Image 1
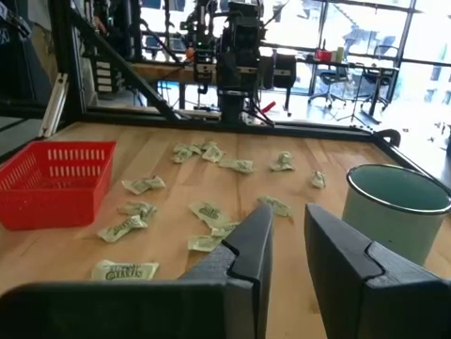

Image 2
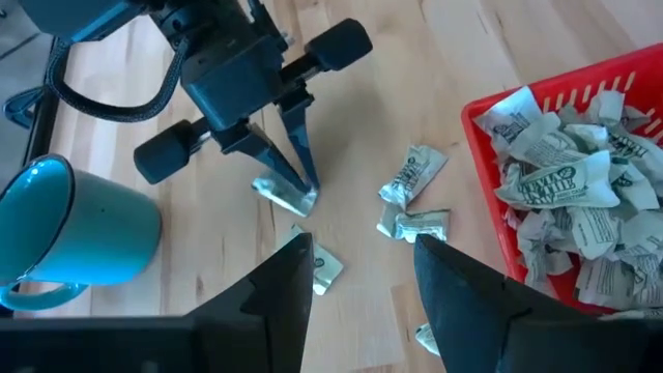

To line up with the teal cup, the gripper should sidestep left.
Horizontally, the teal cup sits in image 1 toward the right.
